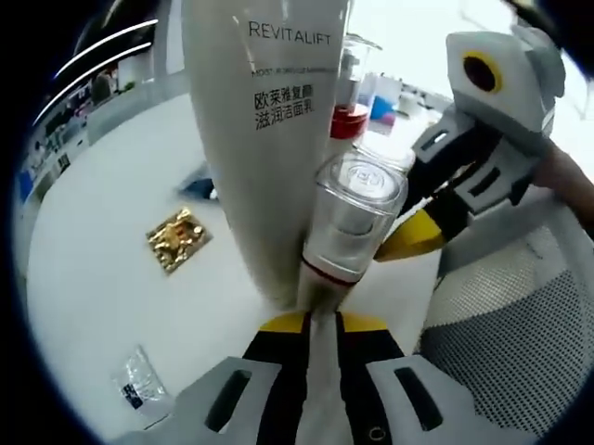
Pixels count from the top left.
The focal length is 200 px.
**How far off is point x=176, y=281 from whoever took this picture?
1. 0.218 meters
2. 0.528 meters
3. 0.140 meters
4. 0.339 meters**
3.

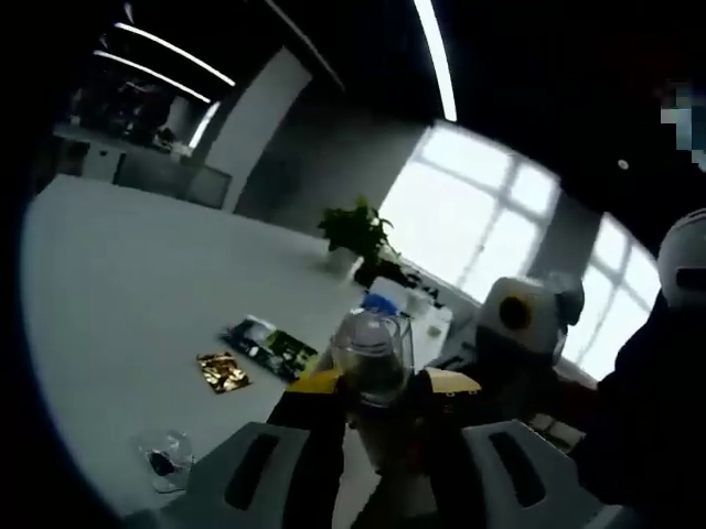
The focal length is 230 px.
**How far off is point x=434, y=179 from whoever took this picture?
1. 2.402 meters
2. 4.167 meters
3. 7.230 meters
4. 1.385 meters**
1.

